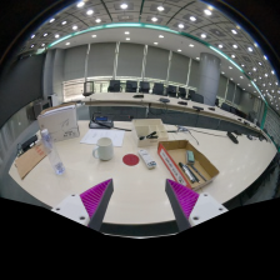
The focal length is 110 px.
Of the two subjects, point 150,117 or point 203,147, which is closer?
point 203,147

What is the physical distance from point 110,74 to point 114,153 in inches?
191.58

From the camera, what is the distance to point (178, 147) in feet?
2.300

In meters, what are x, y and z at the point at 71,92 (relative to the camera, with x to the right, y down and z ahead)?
(-3.309, -2.226, 4.120)

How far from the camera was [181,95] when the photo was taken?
531.1cm

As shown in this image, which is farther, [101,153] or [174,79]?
[174,79]

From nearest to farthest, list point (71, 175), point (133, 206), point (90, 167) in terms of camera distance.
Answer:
point (133, 206)
point (71, 175)
point (90, 167)

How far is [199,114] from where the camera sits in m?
2.034

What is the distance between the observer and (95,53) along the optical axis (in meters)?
3.384

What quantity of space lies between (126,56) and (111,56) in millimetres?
693

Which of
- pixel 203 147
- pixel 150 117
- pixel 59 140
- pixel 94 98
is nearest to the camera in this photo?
pixel 59 140

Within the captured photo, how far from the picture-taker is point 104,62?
377.6 cm

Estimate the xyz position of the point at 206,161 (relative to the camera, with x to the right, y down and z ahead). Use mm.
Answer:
(381, 129, 536)

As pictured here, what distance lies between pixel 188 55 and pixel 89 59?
5023mm

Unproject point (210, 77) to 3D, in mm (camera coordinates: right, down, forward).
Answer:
(2770, -2427, 3108)

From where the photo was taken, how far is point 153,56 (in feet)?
13.642

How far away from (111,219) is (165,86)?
231.03 inches

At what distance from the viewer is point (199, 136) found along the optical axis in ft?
2.994

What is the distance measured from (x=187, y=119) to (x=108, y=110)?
181.2 cm

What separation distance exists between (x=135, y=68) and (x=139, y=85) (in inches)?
36.10

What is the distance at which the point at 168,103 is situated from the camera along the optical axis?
1919mm

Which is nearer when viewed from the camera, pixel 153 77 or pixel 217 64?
pixel 217 64

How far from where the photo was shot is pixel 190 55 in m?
3.950
